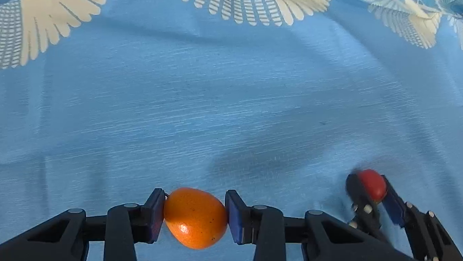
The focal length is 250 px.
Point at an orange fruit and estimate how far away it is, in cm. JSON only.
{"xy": [195, 216], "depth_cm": 12.3}
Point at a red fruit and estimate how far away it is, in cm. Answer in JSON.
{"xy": [373, 182], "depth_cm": 17.3}
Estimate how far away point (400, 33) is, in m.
0.275
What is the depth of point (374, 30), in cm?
26.4
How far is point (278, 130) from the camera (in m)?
0.207
